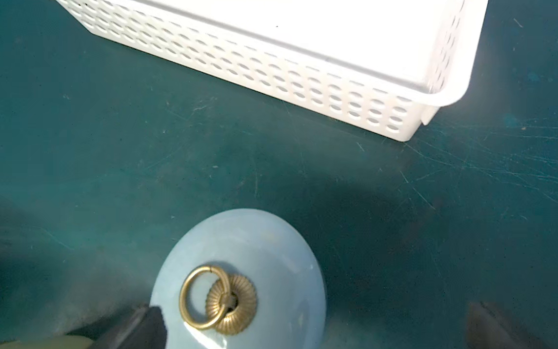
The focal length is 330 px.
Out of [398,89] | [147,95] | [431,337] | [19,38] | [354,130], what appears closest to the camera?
[398,89]

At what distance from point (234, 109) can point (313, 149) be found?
78mm

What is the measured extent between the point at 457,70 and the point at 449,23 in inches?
3.64

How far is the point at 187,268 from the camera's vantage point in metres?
0.162

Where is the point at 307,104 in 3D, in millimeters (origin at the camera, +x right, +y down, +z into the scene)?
(24, -55, 268)

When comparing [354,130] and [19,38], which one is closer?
[354,130]

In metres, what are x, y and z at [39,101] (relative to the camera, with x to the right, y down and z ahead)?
(-0.215, -0.063, 0.313)

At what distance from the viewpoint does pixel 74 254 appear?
0.882 ft

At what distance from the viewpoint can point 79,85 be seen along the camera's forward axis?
31.4 cm

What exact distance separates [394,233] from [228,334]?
144mm

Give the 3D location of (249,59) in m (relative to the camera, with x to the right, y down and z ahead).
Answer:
(-0.021, -0.079, 0.239)

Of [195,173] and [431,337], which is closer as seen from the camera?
[431,337]

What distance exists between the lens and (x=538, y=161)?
0.786ft

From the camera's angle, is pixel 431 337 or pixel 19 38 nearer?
pixel 431 337

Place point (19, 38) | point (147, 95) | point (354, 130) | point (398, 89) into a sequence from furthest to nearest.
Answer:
point (19, 38) > point (147, 95) > point (354, 130) > point (398, 89)

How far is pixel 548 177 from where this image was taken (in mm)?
235

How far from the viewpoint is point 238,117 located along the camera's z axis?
0.285 meters

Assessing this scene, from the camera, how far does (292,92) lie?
26.1 centimetres

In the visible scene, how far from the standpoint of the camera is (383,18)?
0.962 feet

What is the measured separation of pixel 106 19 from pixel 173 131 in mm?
101

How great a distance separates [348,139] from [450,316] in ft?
0.454

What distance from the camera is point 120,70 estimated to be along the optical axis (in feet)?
1.030

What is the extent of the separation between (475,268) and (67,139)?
0.341 m
